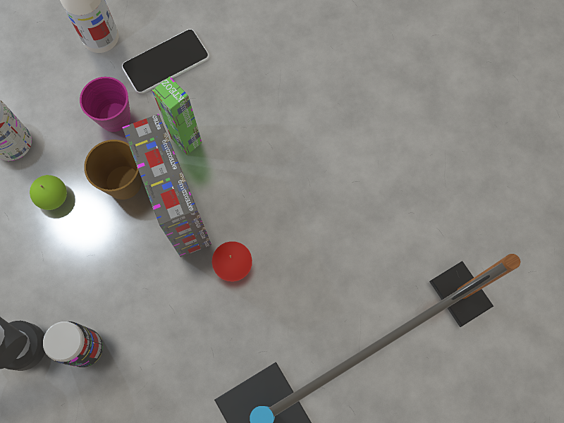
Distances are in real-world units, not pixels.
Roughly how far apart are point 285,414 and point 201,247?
0.305 meters

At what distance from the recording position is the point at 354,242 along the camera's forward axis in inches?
43.93

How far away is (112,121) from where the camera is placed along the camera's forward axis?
1.114 metres

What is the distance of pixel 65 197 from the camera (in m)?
1.111

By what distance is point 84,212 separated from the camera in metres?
1.130

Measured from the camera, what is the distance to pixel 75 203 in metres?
1.134

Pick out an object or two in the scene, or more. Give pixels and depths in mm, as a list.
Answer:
- phone [165, 61]: 1205 mm
- cup [106, 103]: 1179 mm
- box [166, 185]: 930 mm

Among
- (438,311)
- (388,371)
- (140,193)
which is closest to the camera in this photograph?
(438,311)

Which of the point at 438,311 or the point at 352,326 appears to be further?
the point at 352,326

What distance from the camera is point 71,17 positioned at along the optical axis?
1.121 meters

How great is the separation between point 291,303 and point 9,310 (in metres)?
0.466

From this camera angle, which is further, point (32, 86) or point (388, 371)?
point (32, 86)

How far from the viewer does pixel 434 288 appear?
1.089 meters

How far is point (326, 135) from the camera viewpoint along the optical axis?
1.173 meters

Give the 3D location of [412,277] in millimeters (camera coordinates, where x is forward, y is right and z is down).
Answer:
(1099, 219, 111)

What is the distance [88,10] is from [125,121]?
193 millimetres

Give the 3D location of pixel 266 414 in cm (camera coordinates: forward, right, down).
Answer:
(80.9, -2.0, 25.1)

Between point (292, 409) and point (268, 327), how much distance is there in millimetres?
135
